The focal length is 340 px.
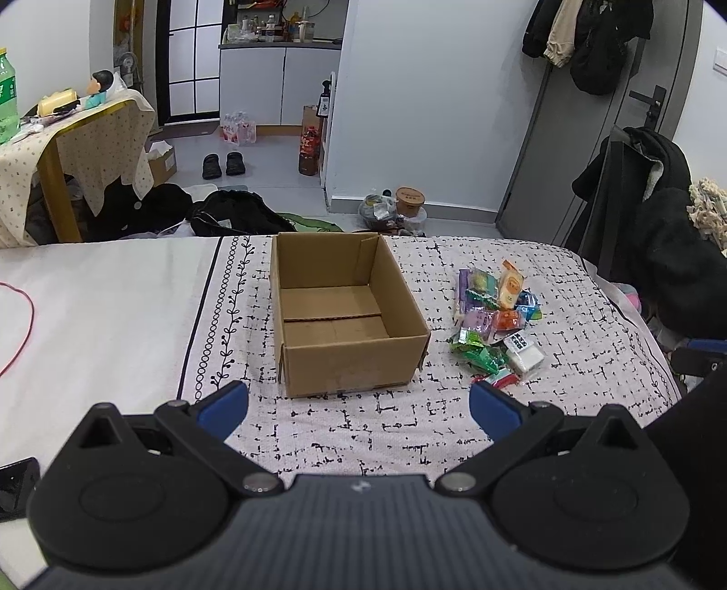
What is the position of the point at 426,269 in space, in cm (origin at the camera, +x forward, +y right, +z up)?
(59.7, 12.0, 6.0)

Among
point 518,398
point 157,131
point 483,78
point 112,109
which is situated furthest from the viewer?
point 157,131

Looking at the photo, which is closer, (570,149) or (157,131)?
(570,149)

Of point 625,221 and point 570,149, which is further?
point 570,149

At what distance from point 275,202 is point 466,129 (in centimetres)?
100.7

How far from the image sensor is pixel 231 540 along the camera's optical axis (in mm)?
42

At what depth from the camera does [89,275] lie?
0.472 m

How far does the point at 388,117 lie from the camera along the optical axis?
4.420ft

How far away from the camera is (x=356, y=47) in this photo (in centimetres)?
109.9

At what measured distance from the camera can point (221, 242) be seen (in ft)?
1.903

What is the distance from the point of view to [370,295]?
0.523 metres

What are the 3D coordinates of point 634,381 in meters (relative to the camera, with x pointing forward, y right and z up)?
(0.419, 0.462, -0.132)

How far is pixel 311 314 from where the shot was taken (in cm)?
48.1

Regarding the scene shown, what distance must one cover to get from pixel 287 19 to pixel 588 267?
2.845 meters

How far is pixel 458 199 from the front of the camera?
5.485 feet

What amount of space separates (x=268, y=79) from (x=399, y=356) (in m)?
2.504

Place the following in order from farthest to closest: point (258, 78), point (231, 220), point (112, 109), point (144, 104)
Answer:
point (258, 78), point (231, 220), point (144, 104), point (112, 109)

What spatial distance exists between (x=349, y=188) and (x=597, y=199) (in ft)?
3.835

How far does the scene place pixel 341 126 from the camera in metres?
1.368

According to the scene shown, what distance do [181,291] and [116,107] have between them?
48.9 cm

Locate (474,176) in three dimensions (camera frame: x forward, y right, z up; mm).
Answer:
(1577, 584, 648)

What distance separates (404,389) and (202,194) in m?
1.583

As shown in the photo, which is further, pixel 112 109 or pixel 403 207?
pixel 403 207
